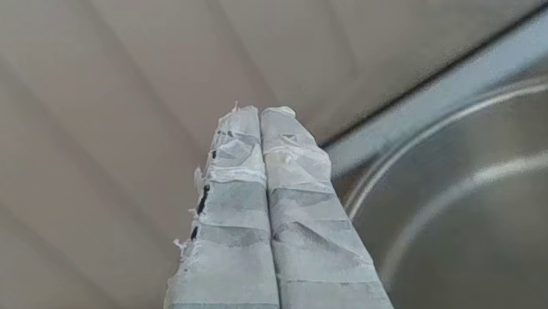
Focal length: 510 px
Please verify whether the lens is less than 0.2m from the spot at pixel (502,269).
no
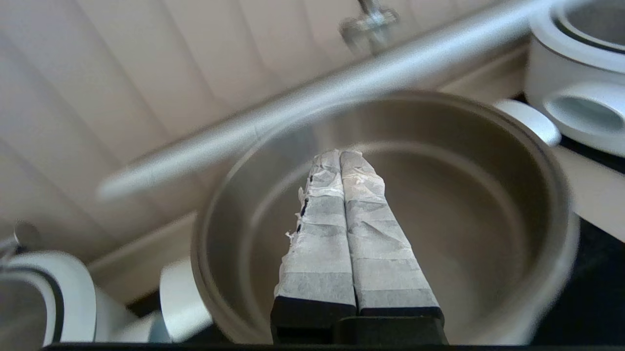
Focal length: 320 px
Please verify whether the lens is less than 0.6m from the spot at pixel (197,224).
yes
